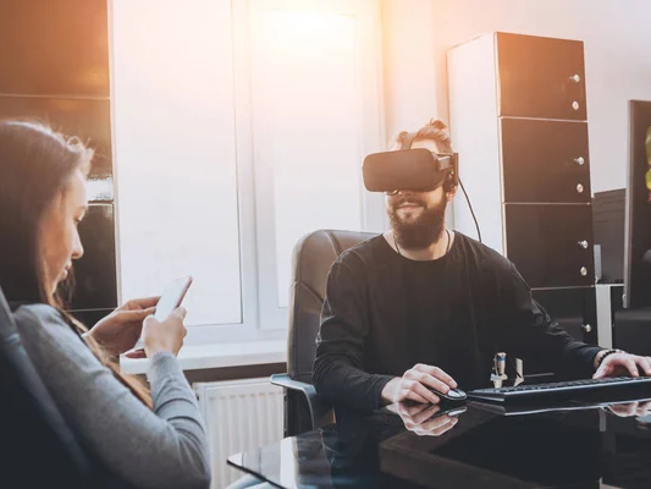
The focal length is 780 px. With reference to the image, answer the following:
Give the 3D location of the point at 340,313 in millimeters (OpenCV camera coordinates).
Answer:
(34, 161, 1817)

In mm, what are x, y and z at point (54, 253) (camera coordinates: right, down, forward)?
(-282, 10, 812)

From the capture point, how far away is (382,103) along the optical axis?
342 centimetres

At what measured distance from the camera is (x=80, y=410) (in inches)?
29.1

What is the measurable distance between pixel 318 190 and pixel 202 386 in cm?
100

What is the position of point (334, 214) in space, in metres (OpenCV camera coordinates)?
(0.04, -0.13, 3.38)

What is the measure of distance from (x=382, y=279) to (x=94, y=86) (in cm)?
113

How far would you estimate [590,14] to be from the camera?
3.64m

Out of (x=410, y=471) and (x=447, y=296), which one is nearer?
(x=410, y=471)

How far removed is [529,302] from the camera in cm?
200

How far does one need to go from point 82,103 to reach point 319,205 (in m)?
1.22

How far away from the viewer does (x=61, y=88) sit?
2368 mm

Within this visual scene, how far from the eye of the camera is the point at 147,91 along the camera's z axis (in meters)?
3.07

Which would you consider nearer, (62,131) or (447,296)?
(447,296)

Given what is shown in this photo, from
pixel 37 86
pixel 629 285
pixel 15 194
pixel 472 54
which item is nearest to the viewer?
pixel 15 194

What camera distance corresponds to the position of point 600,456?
36.0 inches

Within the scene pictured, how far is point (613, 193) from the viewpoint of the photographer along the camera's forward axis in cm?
304

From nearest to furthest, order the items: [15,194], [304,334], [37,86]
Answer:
[15,194] → [304,334] → [37,86]

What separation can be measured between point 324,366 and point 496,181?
4.78ft

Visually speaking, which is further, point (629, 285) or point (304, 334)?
point (304, 334)

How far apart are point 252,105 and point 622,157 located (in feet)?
5.81

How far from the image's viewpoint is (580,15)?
11.8ft

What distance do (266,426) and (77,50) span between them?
58.2 inches
